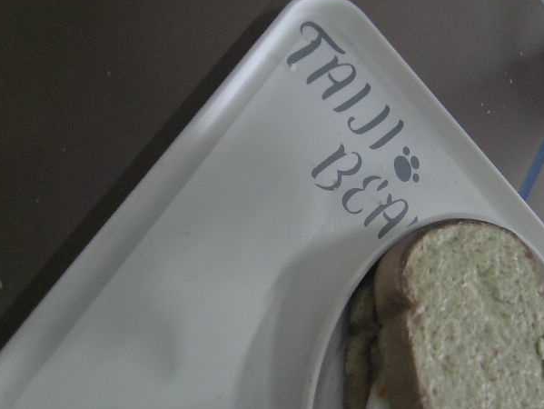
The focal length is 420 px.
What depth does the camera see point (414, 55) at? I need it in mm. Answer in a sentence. The camera sees point (414, 55) at a depth of 257 mm.
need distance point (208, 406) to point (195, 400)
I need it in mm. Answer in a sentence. Between point (208, 406) and point (195, 400), the distance is 7 mm.
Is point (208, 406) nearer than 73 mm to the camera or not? nope
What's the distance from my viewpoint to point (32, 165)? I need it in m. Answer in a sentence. From the viewpoint of this photo, point (32, 165) is 0.162 m away.
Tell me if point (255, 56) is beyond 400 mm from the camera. nope
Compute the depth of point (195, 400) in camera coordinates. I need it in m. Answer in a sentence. Along the camera's viewing axis, point (195, 400) is 0.179 m out.
